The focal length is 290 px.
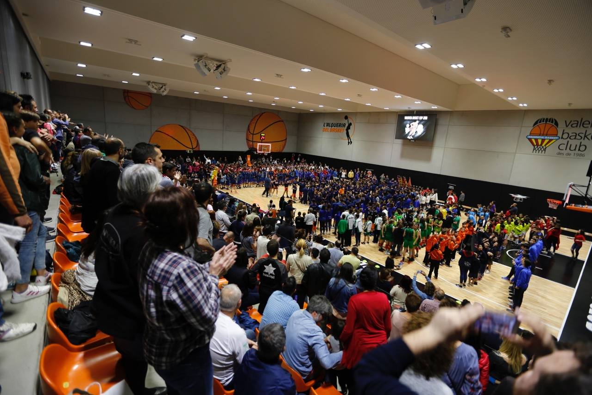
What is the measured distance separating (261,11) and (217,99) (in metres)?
17.3

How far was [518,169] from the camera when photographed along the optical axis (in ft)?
53.9

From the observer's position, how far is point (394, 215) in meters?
11.0

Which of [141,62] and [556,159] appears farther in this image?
[556,159]

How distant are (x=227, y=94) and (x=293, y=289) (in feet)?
60.2

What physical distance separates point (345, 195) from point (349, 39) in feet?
23.7

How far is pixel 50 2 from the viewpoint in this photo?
220 inches

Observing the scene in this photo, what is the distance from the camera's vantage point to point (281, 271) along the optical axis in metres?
4.07

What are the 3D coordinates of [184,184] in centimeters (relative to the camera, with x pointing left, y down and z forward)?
(297, -33, 769)

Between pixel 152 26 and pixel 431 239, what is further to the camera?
pixel 431 239

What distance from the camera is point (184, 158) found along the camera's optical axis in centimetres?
2365

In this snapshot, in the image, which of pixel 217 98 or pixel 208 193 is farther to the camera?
pixel 217 98

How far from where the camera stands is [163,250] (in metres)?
1.29

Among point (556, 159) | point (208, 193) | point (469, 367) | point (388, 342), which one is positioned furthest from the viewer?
point (556, 159)

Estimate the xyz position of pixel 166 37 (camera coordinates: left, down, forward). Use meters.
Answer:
(3.20, -3.93, 7.09)

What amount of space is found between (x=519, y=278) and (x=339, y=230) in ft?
16.8

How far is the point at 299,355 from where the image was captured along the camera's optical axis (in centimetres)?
268

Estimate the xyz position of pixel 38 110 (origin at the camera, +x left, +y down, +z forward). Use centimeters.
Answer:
(843, -283, 943)

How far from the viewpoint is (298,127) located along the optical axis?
3170 centimetres

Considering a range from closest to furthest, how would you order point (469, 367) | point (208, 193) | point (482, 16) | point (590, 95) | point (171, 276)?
point (171, 276) < point (469, 367) < point (208, 193) < point (482, 16) < point (590, 95)

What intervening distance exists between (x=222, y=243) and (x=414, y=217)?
9174mm

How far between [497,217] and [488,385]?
474 inches

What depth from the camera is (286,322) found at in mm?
3040
